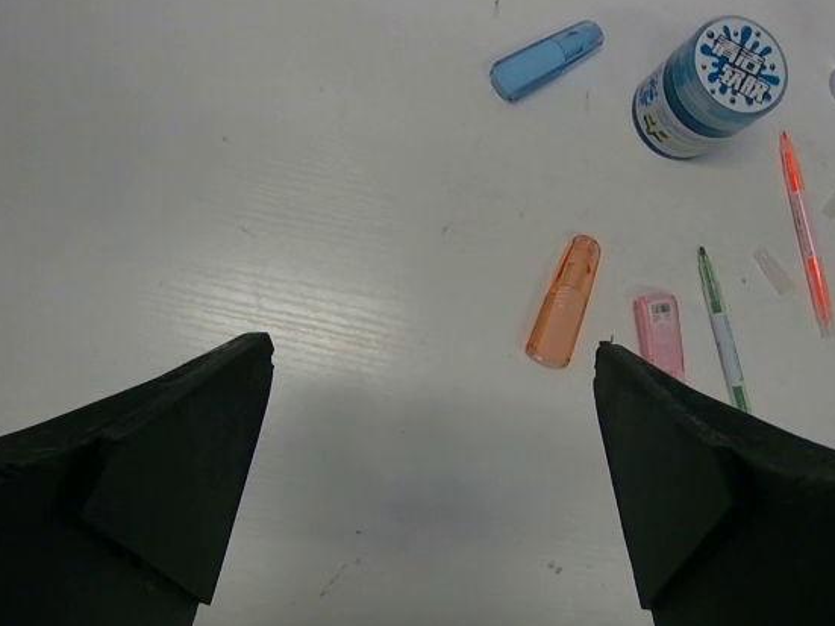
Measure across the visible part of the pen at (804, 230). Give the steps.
Physical size ~ 14.6 cm
Endpoints: (782, 132), (829, 336)
Size in pixels = sqrt((829 - 782)**2 + (336 - 132)**2) = 209 px
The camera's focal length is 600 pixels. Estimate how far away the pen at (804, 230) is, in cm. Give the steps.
Depth = focal length * physical size / size in pixels = 600 * 14.6 / 209 = 41.9 cm
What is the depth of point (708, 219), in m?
0.401
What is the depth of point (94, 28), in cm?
34.6
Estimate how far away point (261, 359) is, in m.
0.144
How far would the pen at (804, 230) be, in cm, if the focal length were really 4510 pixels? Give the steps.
Depth = focal length * physical size / size in pixels = 4510 * 14.6 / 209 = 315.1 cm
